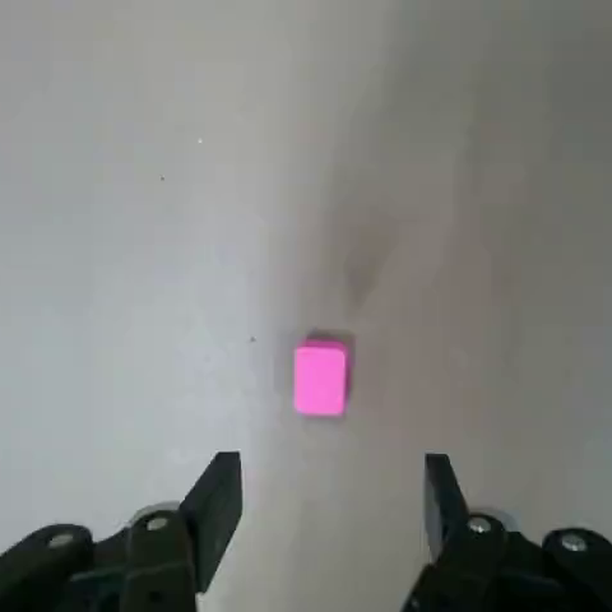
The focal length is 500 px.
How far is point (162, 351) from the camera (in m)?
0.24
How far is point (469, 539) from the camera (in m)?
0.10
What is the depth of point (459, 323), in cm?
22.9
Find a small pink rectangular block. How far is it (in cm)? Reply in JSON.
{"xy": [320, 369], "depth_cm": 22.6}
